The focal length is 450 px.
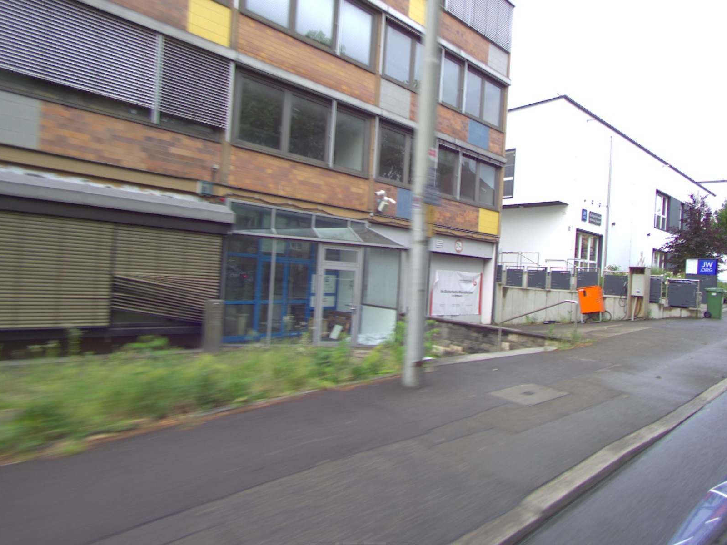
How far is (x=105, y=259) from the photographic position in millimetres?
9235

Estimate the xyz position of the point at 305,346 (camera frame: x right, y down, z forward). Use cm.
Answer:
(-155, 189, 1205)

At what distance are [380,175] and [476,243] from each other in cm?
513

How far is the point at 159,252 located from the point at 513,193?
65.8ft

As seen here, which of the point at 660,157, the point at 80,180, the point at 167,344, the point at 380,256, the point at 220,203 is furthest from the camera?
the point at 660,157

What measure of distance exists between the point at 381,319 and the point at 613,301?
8.63m

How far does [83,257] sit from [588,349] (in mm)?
9749

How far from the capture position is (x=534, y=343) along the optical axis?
9842 millimetres

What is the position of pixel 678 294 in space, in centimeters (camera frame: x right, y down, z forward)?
(1013, 70, 1456)

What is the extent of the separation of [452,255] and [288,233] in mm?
7563

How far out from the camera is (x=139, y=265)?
9.67 meters

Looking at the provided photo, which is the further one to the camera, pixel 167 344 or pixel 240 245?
pixel 240 245

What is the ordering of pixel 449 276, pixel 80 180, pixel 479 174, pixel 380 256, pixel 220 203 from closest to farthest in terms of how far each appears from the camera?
pixel 80 180 < pixel 220 203 < pixel 380 256 < pixel 449 276 < pixel 479 174

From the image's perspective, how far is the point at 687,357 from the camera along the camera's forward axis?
749cm

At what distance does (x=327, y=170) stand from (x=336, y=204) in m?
0.99

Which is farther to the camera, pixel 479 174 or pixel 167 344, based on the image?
pixel 479 174

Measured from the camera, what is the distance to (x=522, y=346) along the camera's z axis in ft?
32.9

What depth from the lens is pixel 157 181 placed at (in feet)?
33.9

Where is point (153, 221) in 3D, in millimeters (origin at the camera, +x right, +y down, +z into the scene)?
(-4533, -1066, 9731)

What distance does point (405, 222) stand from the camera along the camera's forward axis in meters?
15.5

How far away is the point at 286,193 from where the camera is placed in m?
12.5

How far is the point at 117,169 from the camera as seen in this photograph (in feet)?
32.1

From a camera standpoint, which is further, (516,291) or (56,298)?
(516,291)
